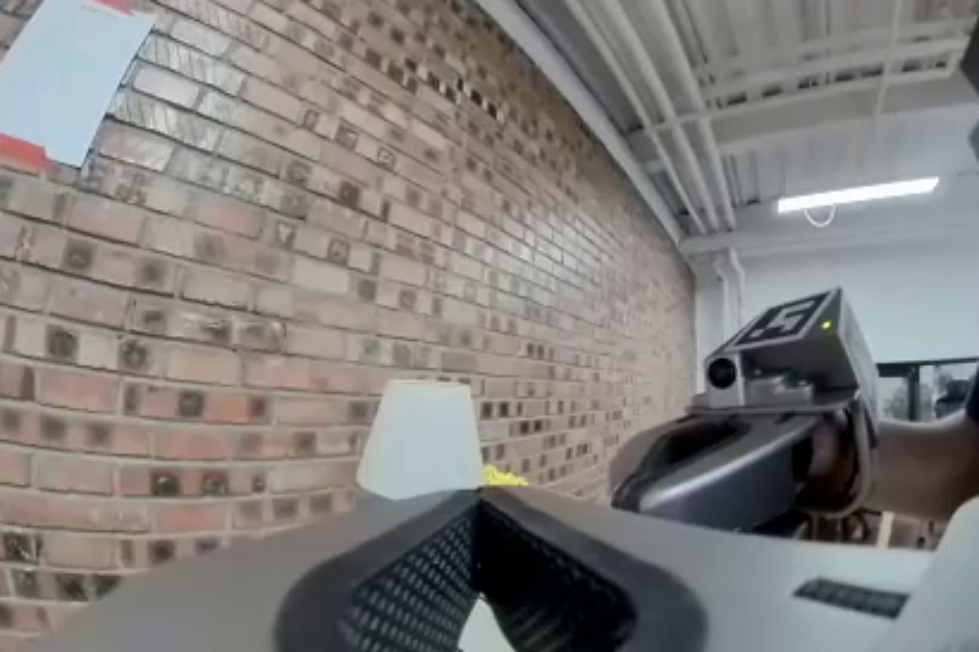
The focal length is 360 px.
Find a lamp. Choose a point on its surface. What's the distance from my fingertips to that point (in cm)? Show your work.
Where the fingertips would meet: pixel (491, 472), depth ≈ 11.0 cm
Lamp: pixel (421, 435), depth ≈ 51.5 cm
Ahead = object depth - fingertip depth = 51.5 - 11.0 = 40.5 cm
Right of the fingertips ≈ -7.5 cm
Down from the fingertips ≈ 13.9 cm
Straight-line distance = sqrt(ahead^2 + right^2 + down^2) = sqrt(40.5^2 + (-7.5)^2 + 13.9^2) = 43.5 cm
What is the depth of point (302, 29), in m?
0.600
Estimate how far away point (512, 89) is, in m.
1.148
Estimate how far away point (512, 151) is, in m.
1.112
